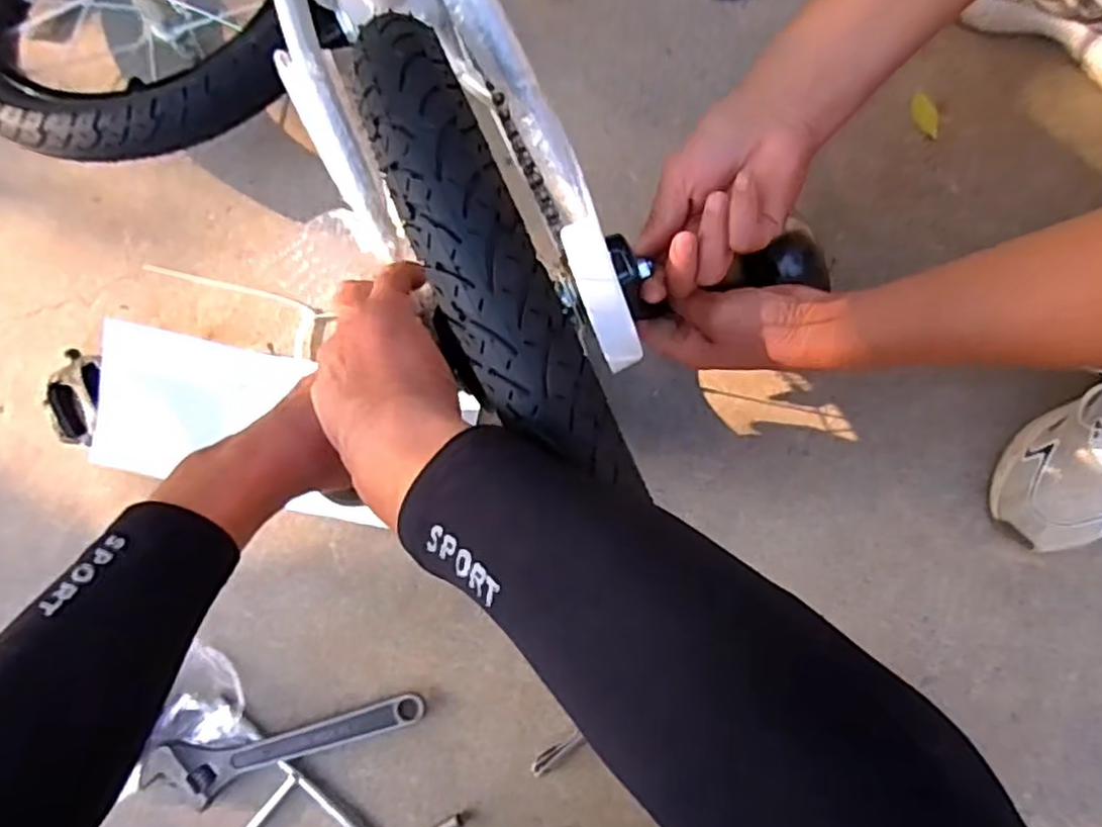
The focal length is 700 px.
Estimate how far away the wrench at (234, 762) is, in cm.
58.8
